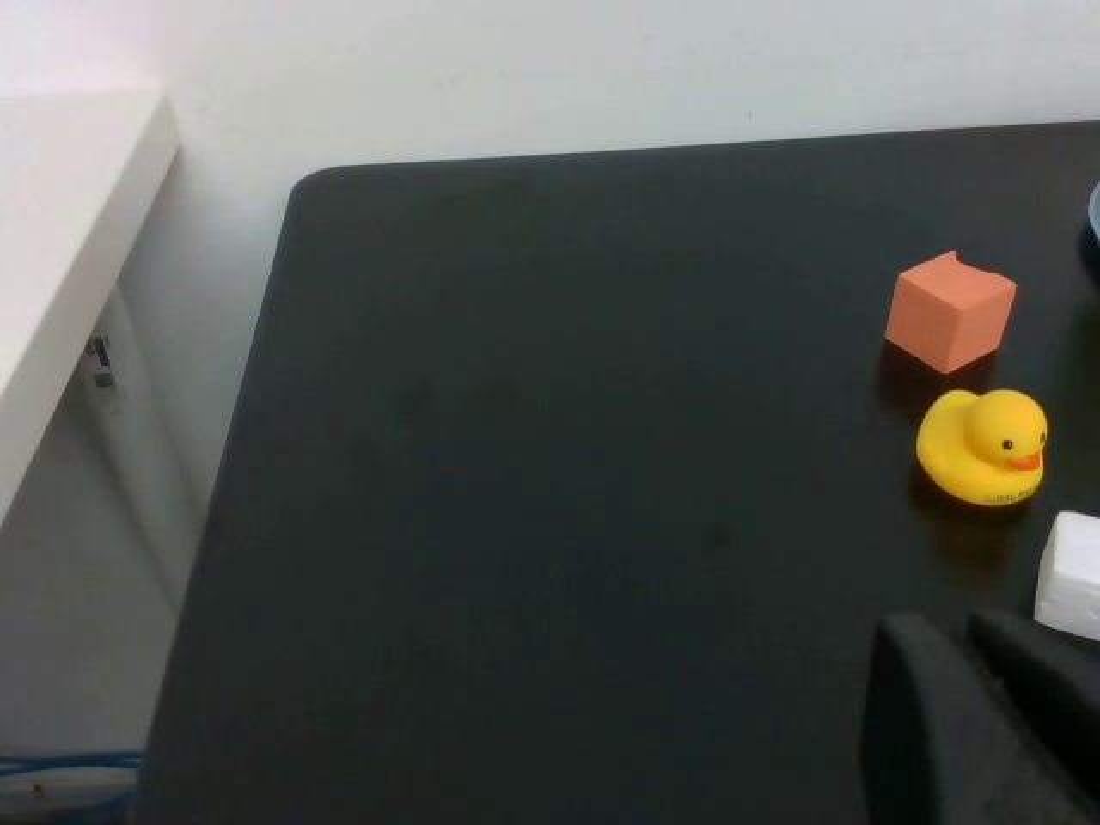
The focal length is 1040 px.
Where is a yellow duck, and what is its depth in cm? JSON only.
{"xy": [980, 442], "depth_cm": 41.9}
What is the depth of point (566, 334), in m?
0.531
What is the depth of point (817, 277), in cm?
56.7
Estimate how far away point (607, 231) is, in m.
0.612
